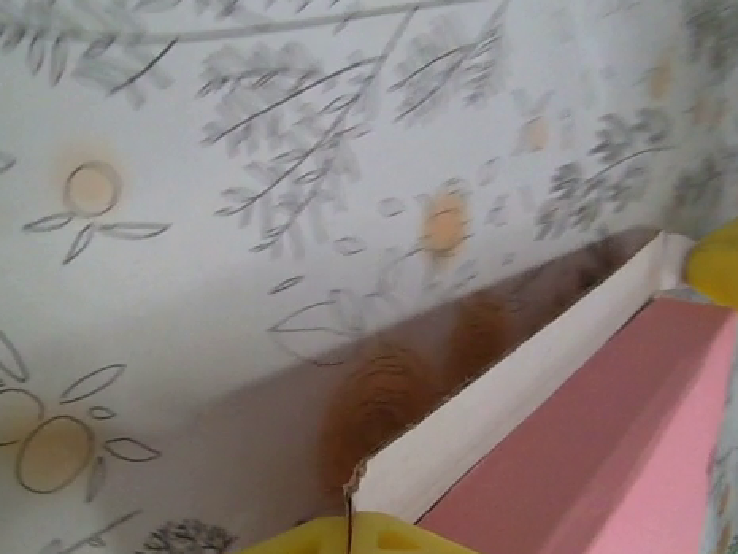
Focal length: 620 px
> Which is more close to camera, pixel (72,550) or pixel (700,216)?
pixel (72,550)
> Please compute the straight-line distance between pixel (713,129) and pixel (426,400). (in cm) Leave out the unit.
22.1
> How far from the camera would you say pixel (516,324) is? (in cm) Leave out the unit.
19.1
> What's the depth to pixel (713,129)? (in cm) Leave out the unit.
29.7
> Pixel (426,400) or pixel (3,464): which one is farther away from the camera?
pixel (426,400)
> How far away does pixel (257,500) sit from the point where this was shot? (in cm) Leave out the unit.
12.5
